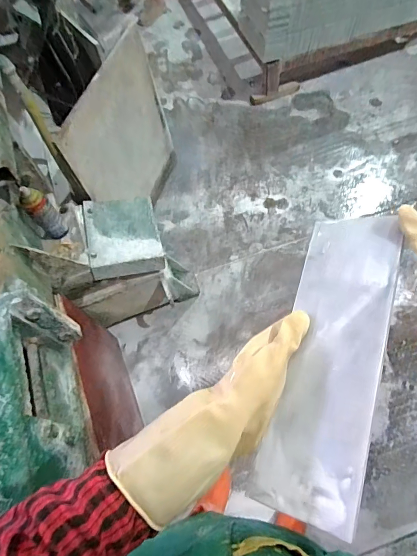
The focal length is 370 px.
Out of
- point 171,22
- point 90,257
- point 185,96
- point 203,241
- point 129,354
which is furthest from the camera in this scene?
point 171,22

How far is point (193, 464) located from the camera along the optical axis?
31.1 centimetres

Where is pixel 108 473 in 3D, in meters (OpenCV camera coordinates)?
(-0.084, 0.166, 0.308)

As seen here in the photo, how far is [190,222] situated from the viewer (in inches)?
61.06

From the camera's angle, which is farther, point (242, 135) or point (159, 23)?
point (159, 23)

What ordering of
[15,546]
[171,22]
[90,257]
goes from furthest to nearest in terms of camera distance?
[171,22]
[90,257]
[15,546]

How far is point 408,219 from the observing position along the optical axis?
1.133 ft

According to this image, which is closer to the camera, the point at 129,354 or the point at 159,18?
the point at 129,354

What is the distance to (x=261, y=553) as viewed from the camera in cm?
32.7

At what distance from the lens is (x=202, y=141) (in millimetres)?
1721

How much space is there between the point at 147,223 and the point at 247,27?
1.041m

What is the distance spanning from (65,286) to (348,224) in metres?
0.899

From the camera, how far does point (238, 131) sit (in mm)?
1722

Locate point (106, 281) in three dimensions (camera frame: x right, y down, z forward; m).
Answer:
(-0.311, 0.013, 1.162)

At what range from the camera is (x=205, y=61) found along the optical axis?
1896 mm

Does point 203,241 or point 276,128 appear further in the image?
point 276,128

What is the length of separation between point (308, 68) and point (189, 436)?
182.6 centimetres

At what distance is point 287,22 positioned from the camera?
1.504 metres

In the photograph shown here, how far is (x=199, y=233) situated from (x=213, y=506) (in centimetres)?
98.0

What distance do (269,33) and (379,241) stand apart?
4.886ft

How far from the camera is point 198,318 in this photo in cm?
136.0

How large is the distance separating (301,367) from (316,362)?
0.016 meters

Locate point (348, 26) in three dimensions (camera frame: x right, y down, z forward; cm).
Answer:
(58.7, -104.5, 156.7)
